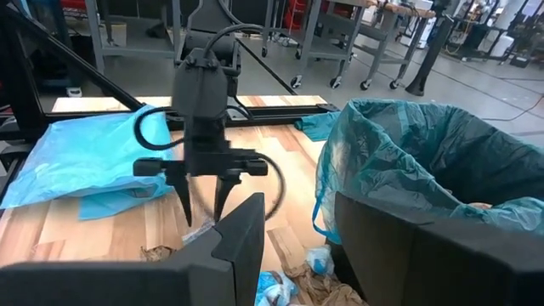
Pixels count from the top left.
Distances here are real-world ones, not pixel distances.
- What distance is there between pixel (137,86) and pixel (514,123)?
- ~418.0 centimetres.
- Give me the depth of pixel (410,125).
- ~35.2 centimetres.
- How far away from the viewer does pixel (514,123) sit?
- ~326.0 centimetres.
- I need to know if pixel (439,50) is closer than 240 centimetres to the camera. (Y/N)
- N.
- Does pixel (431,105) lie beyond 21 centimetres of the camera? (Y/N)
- Y.
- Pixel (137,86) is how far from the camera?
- ~241.3 centimetres.
